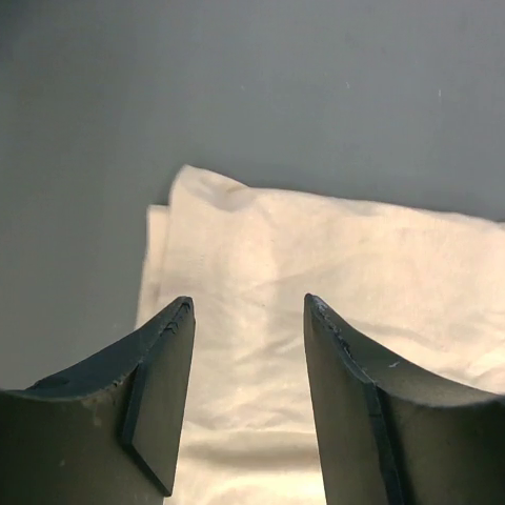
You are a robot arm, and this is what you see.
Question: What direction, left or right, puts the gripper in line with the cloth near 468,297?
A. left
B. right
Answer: B. right

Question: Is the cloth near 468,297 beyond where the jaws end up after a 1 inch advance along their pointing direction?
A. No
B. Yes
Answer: B. Yes

